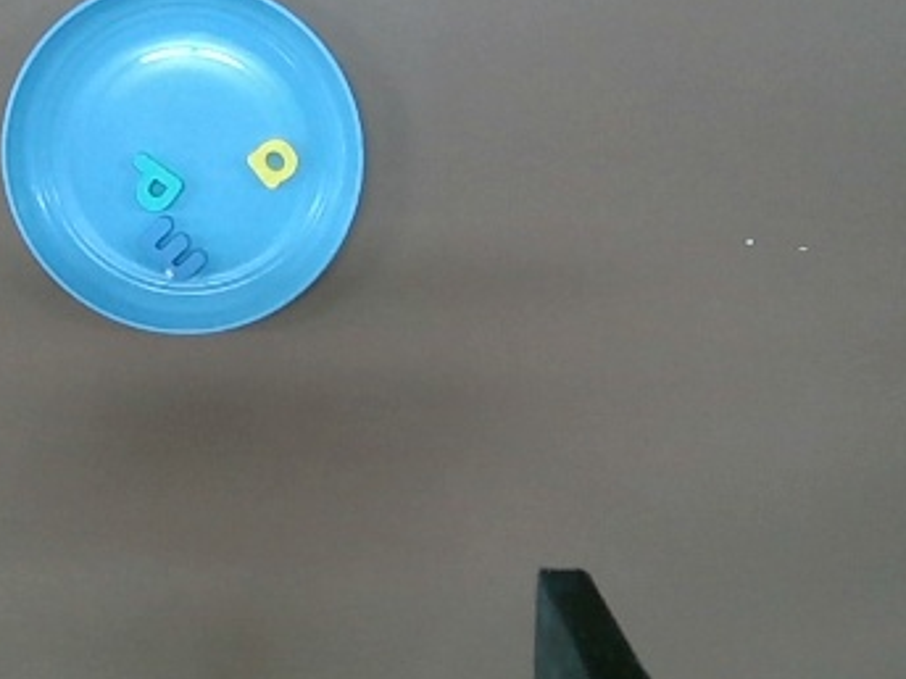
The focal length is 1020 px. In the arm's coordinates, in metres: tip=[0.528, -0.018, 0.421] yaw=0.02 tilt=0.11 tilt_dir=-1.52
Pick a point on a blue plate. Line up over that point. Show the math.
Blue plate: pixel (180, 127)
Spot straight below the gripper: (281, 172)
Gap right in the image ~ -0.057 m
Gap up in the image ~ 0.025 m
Image right, in the arm's axes = (cos(yaw), sin(yaw)) = (cos(0.02), sin(0.02)) = (1.000, 0.020)
Image up, in the arm's axes = (-sin(yaw), cos(yaw)) = (-0.020, 1.000)
Move = gap right * image right + gap up * image up = -0.057 * (1.000, 0.020) + 0.025 * (-0.020, 1.000) = (-0.058, 0.024) m
New position = tip + move = (0.528, -0.018) + (-0.058, 0.024) = (0.470, 0.006) m
Length of the move = sqrt((-0.058)**2 + 0.024**2) = 0.063 m
Already lined up (within 0.02 m)? 0.063 >= 0.02, so no
